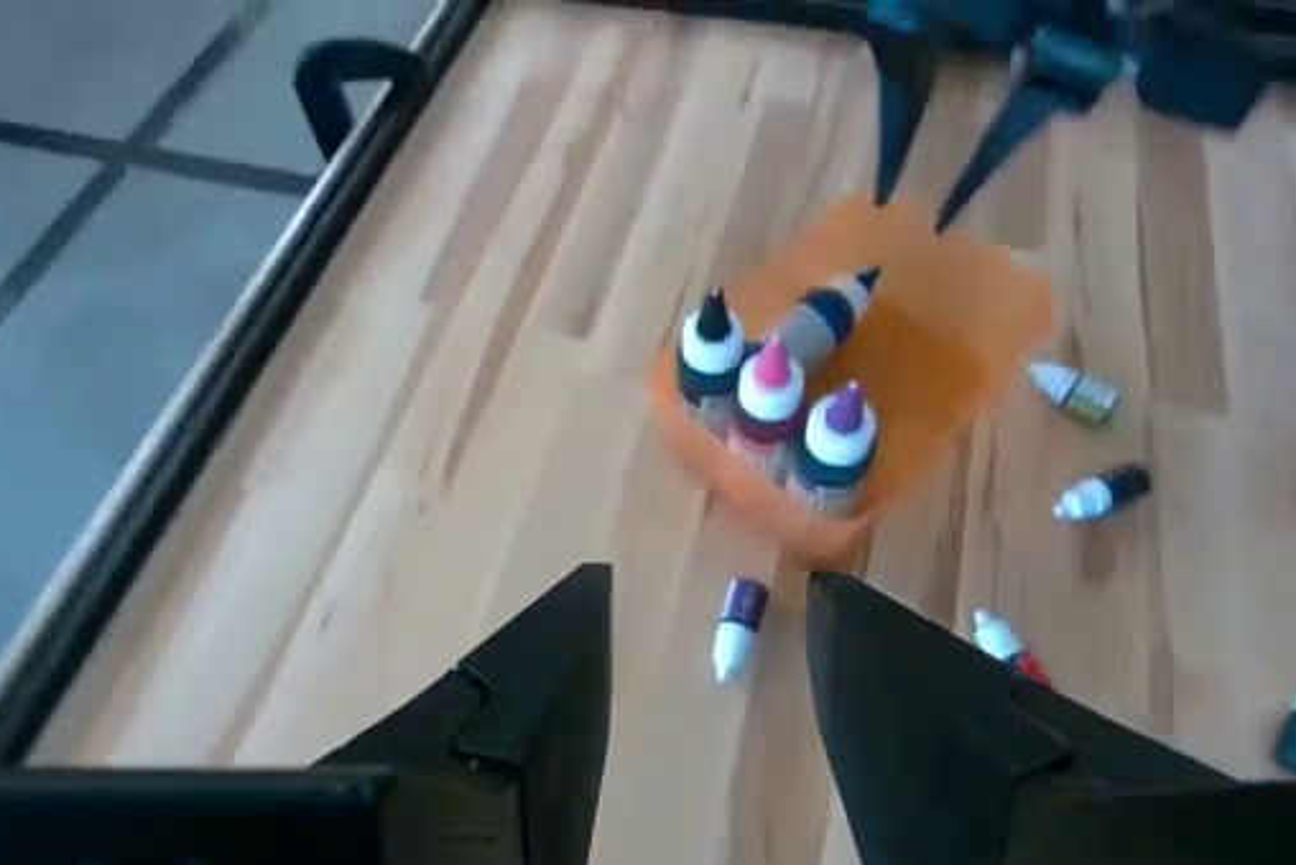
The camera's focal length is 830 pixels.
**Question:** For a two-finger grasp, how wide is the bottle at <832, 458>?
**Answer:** 2.8 cm

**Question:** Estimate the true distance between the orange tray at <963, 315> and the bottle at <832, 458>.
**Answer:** ~20.7 cm

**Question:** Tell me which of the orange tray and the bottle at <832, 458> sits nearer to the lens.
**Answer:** The bottle is the nearer one.

